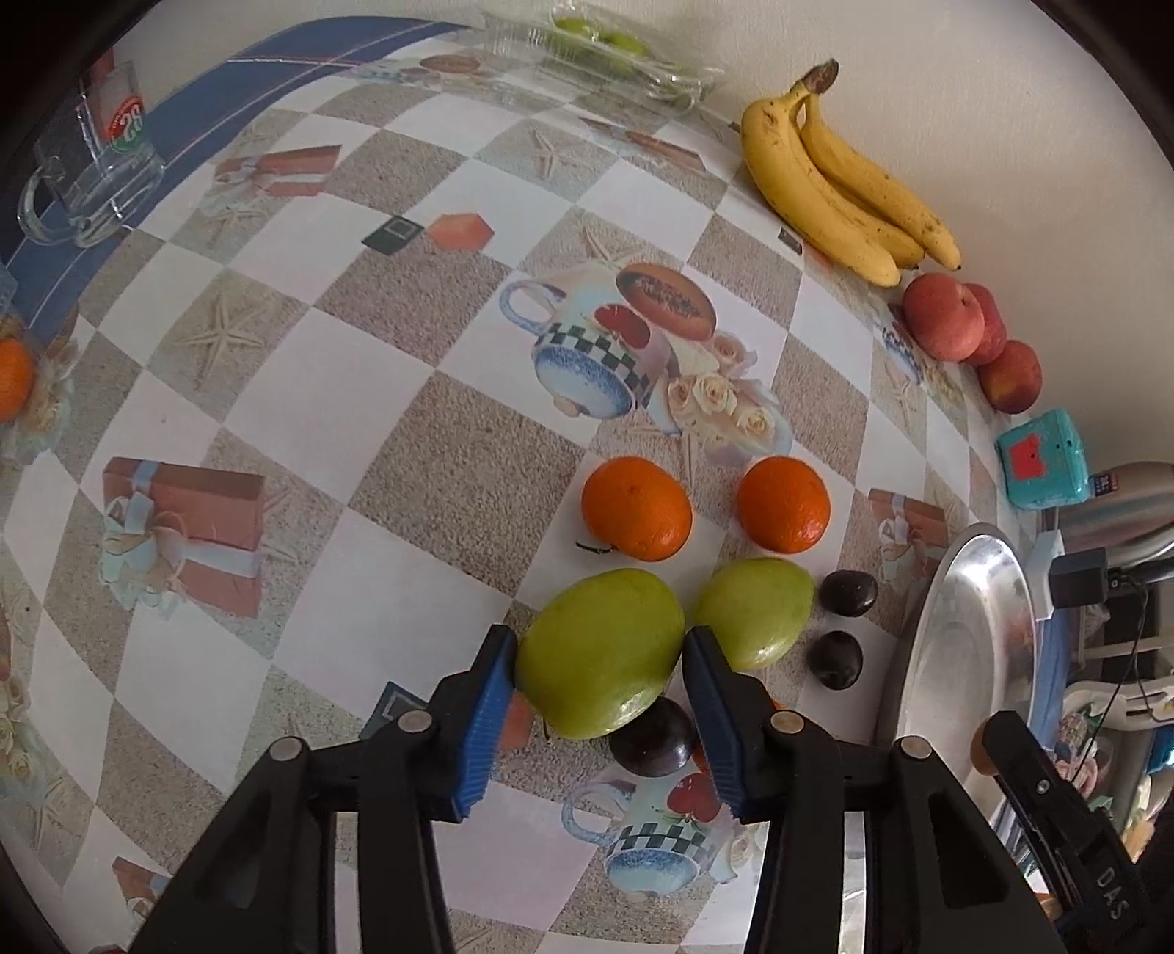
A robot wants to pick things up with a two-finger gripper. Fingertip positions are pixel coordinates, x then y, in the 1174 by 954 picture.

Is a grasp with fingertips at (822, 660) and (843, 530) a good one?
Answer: No

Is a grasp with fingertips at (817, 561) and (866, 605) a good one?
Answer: Yes

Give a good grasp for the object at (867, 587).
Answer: [[809, 580], [863, 619]]

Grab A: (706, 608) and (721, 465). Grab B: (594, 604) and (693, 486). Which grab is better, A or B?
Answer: B

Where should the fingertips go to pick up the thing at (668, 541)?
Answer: [[602, 412], [655, 627]]

